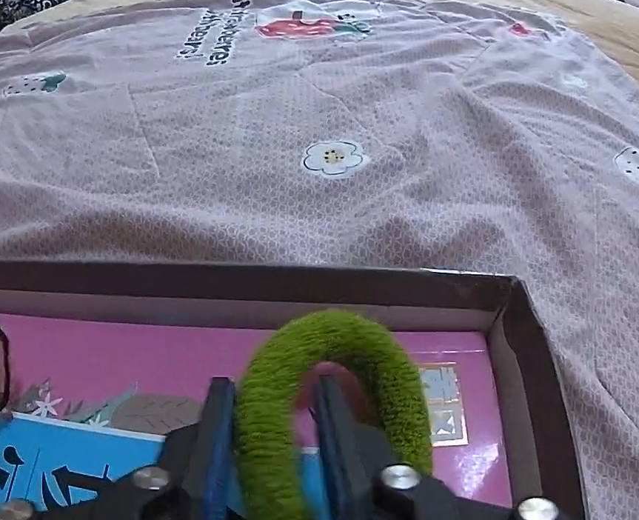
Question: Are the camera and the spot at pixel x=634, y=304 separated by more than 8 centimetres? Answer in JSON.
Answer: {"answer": true}

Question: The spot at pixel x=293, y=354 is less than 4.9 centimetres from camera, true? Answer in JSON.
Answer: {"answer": false}

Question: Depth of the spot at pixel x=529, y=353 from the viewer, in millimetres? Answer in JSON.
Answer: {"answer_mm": 148}

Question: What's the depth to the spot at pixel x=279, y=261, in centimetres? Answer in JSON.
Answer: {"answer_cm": 19.4}

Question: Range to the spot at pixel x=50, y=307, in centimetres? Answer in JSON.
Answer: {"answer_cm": 17.3}

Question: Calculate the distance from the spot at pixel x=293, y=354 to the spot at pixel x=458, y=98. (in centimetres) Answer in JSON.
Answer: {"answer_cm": 24.1}

